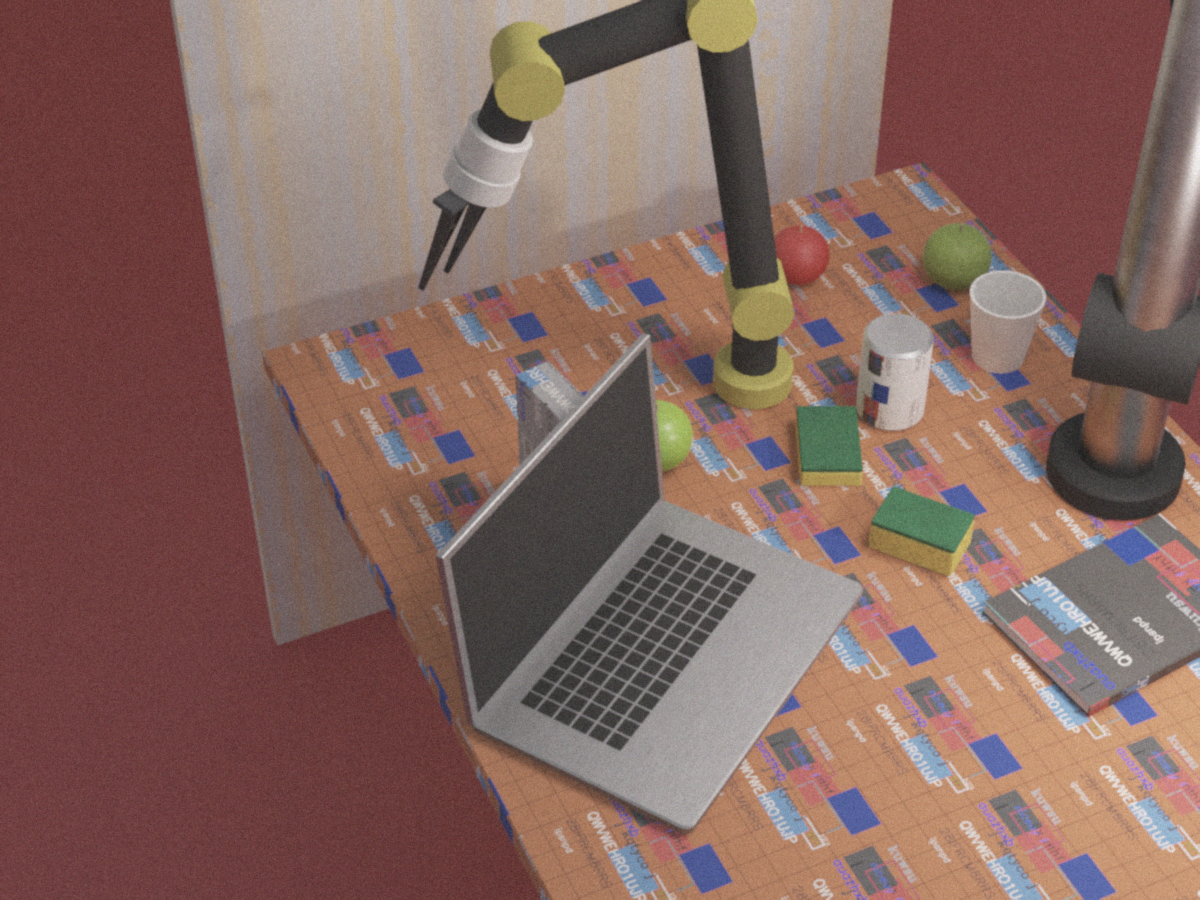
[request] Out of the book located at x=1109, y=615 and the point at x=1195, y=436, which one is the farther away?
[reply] the point at x=1195, y=436
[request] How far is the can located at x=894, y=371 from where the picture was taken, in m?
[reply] 2.26 m
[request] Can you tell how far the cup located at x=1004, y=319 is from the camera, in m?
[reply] 2.33 m
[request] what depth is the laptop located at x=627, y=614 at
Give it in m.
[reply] 2.12 m
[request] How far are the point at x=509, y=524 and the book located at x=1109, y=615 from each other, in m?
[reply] 0.61 m
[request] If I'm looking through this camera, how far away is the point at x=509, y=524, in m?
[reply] 1.96 m
